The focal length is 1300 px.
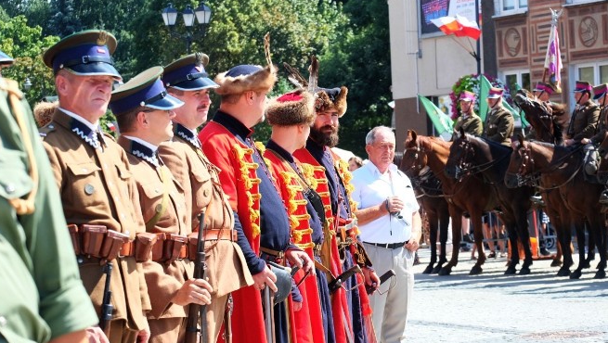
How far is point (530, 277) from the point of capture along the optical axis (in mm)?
20389

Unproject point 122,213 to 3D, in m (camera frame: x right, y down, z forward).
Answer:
(-0.71, 0.16, 5.04)

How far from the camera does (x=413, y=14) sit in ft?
134

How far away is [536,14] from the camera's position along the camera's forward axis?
3530cm

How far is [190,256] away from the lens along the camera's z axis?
19.6 feet

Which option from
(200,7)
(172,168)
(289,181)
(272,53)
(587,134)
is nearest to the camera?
(172,168)

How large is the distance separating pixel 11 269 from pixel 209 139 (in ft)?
14.7

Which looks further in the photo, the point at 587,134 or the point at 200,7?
the point at 200,7

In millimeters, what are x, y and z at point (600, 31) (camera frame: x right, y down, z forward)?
(7572, -3573, 33346)

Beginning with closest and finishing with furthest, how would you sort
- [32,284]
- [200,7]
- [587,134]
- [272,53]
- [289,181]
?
[32,284] → [289,181] → [587,134] → [200,7] → [272,53]

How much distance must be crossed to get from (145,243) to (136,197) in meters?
0.20

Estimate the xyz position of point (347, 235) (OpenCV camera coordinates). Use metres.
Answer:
(0.30, 0.44, 9.07)

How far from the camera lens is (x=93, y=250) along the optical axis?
4.92 metres

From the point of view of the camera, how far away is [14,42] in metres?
65.5

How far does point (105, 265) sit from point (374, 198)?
5.23m

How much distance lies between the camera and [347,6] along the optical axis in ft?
169

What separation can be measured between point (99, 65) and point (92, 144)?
332 mm

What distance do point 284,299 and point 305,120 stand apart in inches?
50.5

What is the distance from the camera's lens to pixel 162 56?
48.8 metres

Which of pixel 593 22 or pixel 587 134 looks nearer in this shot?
pixel 587 134

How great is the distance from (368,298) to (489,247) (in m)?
17.2

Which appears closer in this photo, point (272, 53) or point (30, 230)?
point (30, 230)

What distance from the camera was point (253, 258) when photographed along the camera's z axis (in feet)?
22.0
